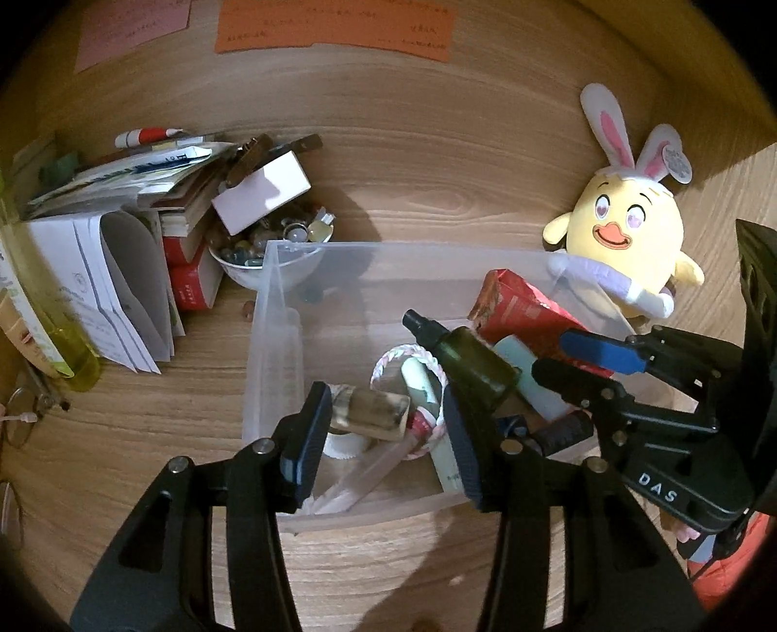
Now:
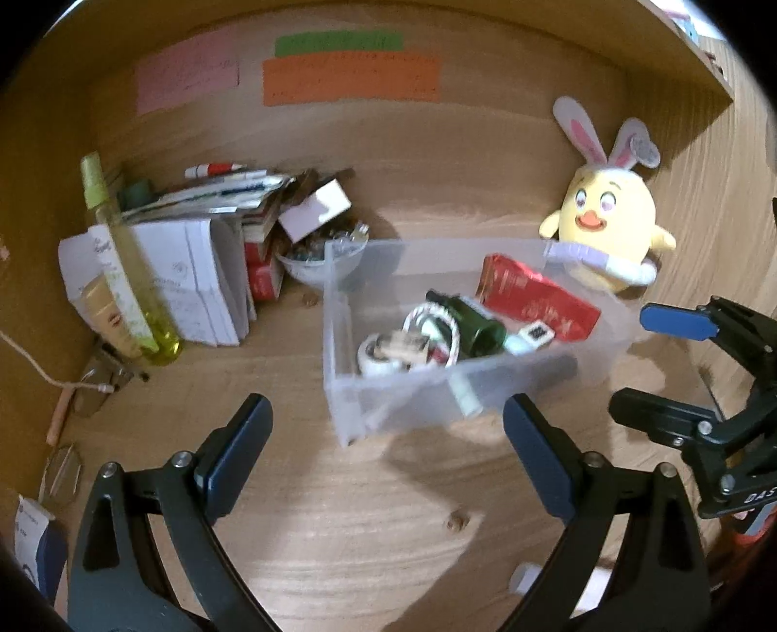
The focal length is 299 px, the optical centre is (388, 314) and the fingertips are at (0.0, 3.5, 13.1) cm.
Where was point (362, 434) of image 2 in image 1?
[312, 524]
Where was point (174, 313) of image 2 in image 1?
[87, 329]
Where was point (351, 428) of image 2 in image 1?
[296, 516]
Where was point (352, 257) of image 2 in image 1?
[306, 261]
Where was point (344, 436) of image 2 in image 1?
[286, 525]
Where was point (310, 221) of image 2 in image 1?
[254, 208]
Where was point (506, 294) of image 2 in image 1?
[511, 324]
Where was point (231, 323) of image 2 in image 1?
[145, 348]
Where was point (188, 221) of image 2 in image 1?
[77, 219]
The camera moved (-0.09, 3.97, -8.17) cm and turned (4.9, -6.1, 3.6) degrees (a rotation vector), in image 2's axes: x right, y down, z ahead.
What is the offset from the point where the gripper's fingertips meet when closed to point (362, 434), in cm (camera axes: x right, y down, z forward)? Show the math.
In image 1: (312, 524)
Lens distortion: too large to triangulate
Estimated depth ≈ 20.0 cm
Right of the camera ≈ -1.8 cm
Down from the camera ≈ 8.6 cm
Offset = (right, down, depth) - fingertips = (-1.8, 8.6, 20.0) - (0.0, 3.5, 13.1) = (-1.8, 5.1, 6.9) cm
Is that point where the fingertips would close? no
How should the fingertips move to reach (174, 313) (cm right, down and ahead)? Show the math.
In image 1: (87, 329)
Lens distortion: too large to triangulate
Estimated depth ≈ 24.6 cm
Right of the camera ≈ -21.6 cm
Down from the camera ≈ -0.1 cm
Offset = (right, down, depth) - fingertips = (-21.6, -0.1, 24.6) - (0.0, 3.5, 13.1) = (-21.6, -3.6, 11.5) cm
Is that point where the fingertips would close? no
